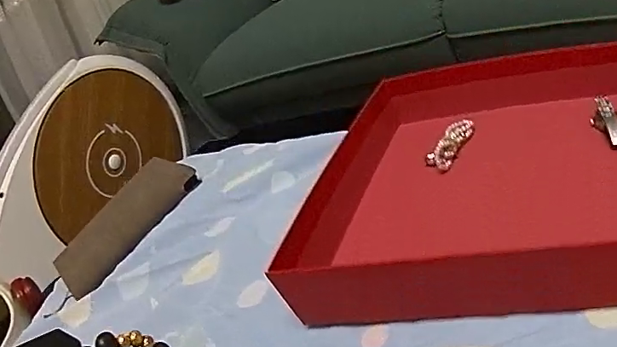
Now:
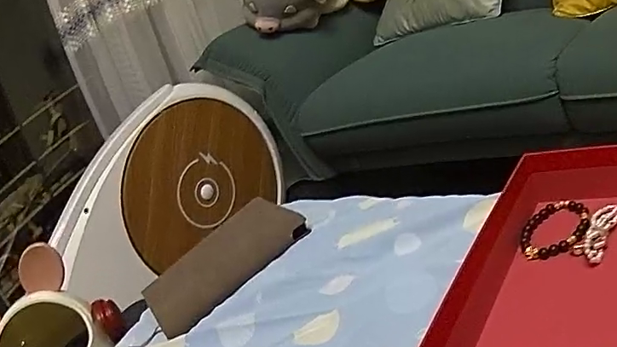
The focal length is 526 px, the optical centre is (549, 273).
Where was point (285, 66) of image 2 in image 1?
[185, 29]
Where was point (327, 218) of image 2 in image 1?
[216, 168]
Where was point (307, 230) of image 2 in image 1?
[198, 181]
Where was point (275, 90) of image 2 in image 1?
[176, 54]
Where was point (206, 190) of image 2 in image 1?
[114, 160]
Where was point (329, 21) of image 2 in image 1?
out of view
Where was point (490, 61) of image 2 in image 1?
[379, 6]
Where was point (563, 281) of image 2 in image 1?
[416, 199]
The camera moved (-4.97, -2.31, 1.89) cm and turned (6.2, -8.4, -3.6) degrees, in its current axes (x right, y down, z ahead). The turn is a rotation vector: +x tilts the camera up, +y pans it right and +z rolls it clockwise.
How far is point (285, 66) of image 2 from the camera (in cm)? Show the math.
Same point in image 1: (185, 29)
Lens distortion: too large to triangulate
Depth ≈ 116.9 cm
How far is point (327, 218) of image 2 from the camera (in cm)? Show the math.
Same point in image 1: (216, 168)
Lens distortion: too large to triangulate
Depth ≈ 55.7 cm
